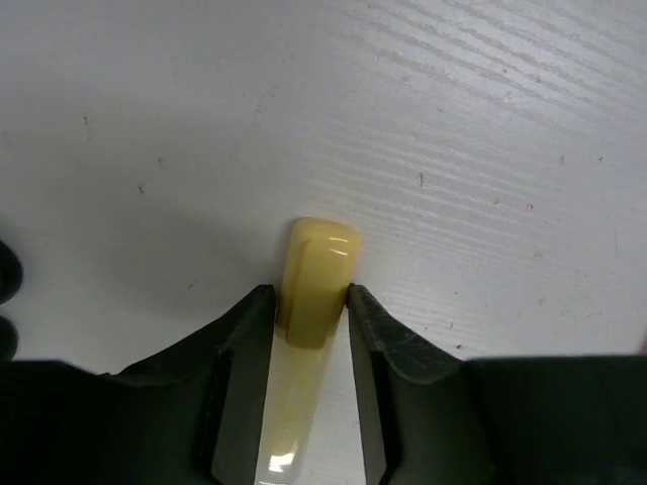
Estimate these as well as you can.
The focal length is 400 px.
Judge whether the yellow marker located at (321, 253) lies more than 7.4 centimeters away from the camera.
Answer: yes
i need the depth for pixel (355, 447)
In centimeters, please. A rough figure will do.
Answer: Pixel (355, 447) is at a depth of 18 centimeters.
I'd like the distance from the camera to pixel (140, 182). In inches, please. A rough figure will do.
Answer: From the lens, pixel (140, 182) is about 5 inches away.
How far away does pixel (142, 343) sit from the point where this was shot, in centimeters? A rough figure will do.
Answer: Relative to the camera, pixel (142, 343) sits at a depth of 15 centimeters.
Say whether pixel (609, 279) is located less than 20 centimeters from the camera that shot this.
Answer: yes
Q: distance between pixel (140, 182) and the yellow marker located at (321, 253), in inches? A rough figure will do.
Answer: Pixel (140, 182) and the yellow marker located at (321, 253) are 3 inches apart.
